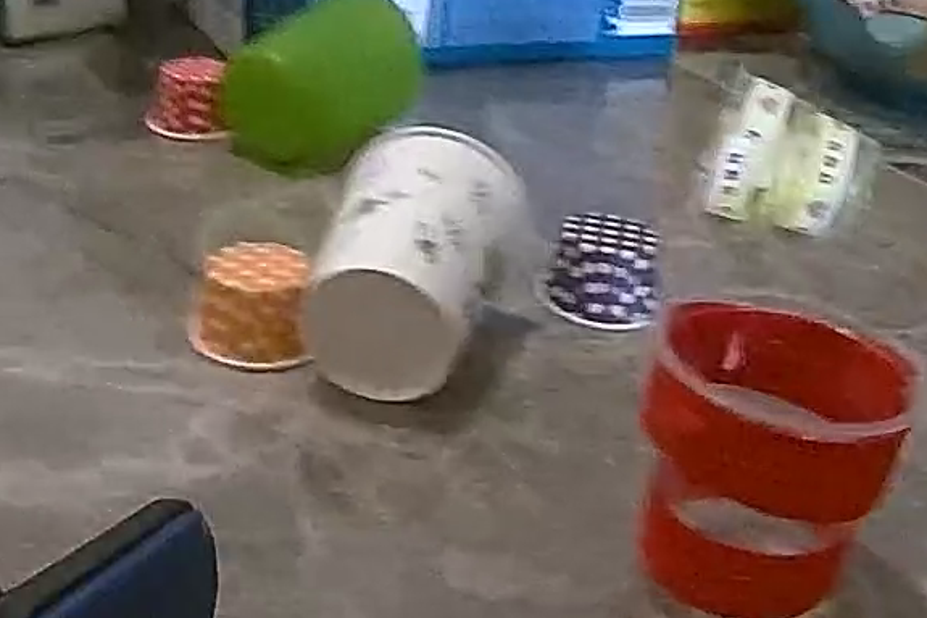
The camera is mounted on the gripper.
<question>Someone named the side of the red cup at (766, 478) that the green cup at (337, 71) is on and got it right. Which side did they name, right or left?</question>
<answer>left</answer>
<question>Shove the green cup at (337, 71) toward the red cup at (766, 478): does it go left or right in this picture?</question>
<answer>right</answer>
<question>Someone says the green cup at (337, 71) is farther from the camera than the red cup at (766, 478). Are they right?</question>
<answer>yes</answer>
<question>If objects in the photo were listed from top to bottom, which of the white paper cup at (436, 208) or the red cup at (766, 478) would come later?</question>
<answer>the red cup</answer>
